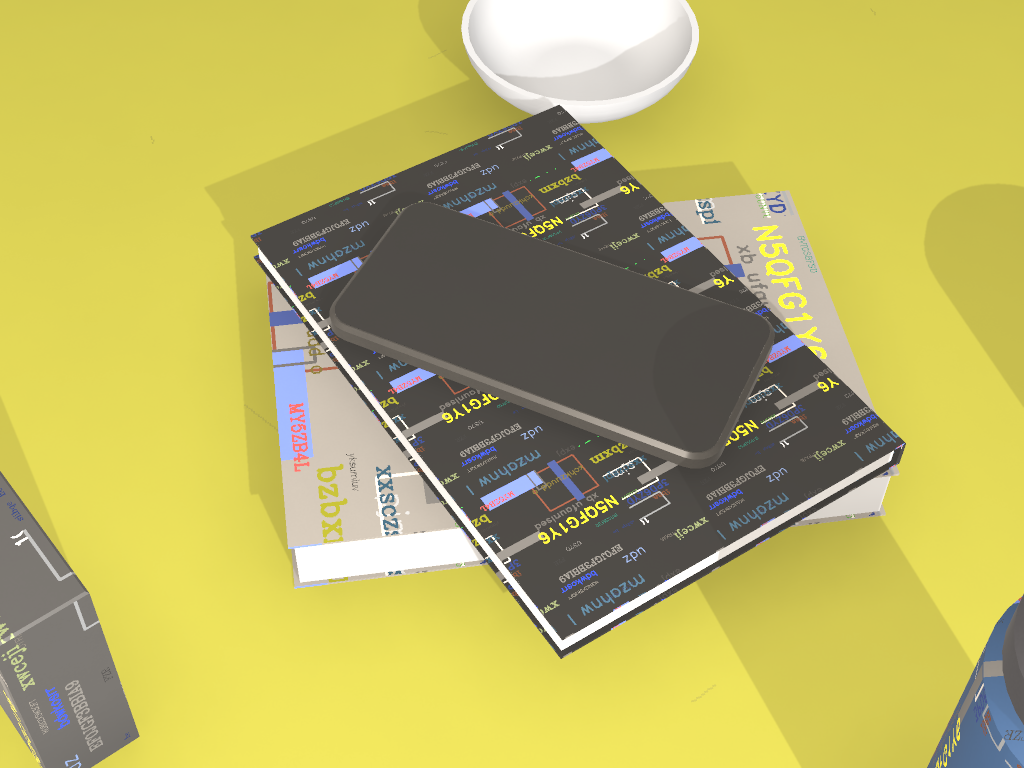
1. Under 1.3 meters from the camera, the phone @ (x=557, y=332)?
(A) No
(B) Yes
(B)
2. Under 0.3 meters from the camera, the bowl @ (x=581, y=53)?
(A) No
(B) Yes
(A)
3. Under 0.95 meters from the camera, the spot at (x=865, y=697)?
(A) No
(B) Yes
(B)
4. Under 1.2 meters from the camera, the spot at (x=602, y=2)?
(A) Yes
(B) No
(A)
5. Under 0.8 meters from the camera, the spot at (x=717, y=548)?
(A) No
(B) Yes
(B)
